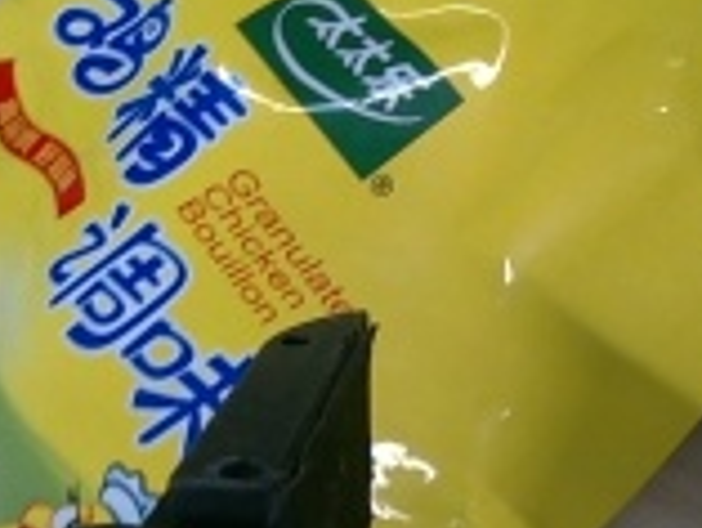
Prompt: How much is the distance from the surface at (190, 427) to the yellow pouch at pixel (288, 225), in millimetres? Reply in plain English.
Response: The estimated distance from the yellow pouch at pixel (288, 225) to the surface at (190, 427) is 31mm.

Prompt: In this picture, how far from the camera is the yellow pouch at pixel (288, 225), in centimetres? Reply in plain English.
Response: In this image, the depth of the yellow pouch at pixel (288, 225) is roughly 14.2cm.

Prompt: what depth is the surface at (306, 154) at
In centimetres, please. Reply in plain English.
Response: In this image, the depth of the surface at (306, 154) is roughly 14.3cm.

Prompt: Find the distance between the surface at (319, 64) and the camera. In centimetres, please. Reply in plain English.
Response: The surface at (319, 64) lies at roughly 14.8cm from the camera.

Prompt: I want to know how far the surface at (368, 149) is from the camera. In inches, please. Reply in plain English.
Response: The distance between the lens and the surface at (368, 149) is 5.6in.

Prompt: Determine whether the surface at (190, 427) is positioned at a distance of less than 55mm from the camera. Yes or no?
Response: no

